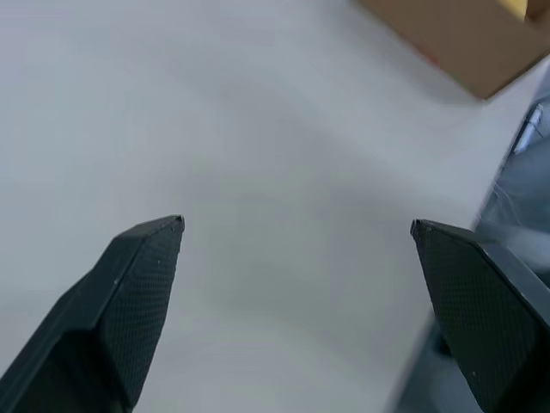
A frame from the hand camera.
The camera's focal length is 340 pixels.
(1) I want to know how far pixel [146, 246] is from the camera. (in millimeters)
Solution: about 75 mm
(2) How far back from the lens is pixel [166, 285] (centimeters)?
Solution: about 8.5 cm
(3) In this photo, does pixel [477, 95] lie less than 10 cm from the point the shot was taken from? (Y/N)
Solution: N
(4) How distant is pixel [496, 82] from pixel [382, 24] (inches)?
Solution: about 3.4 in
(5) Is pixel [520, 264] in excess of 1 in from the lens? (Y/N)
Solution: Y
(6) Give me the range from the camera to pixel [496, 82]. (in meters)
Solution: about 0.228 m
